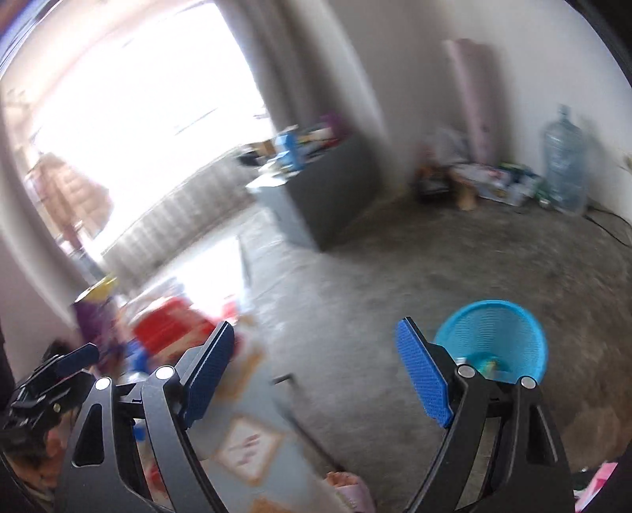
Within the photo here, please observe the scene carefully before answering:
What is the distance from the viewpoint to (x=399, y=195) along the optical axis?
4.250ft

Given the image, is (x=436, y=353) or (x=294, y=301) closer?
(x=436, y=353)

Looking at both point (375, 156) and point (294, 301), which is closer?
point (294, 301)

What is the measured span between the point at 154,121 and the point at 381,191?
2.20 metres

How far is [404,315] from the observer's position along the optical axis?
0.76 meters

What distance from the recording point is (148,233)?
2.09 m

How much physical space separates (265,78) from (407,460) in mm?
1749

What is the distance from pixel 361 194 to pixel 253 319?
1125mm

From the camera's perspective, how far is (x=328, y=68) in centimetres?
106.1

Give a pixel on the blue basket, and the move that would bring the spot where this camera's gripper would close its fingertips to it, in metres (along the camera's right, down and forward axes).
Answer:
(493,335), offset (0.451, 0.151, 0.336)

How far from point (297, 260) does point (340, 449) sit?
0.92 m

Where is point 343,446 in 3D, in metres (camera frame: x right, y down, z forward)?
(0.084, 0.516, 0.525)

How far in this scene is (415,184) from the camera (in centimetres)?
116.7

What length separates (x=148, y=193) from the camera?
1.94m

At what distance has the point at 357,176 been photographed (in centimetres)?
125.6

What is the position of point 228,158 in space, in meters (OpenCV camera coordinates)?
(-0.835, -1.011, 2.132)

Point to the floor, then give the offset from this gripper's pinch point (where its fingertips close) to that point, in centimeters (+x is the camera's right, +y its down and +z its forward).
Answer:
(395, 268), offset (32.5, -0.6, 80.5)

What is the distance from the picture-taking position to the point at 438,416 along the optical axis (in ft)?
0.21

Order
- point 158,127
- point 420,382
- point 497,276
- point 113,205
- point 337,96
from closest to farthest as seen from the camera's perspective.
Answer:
1. point 420,382
2. point 497,276
3. point 337,96
4. point 113,205
5. point 158,127
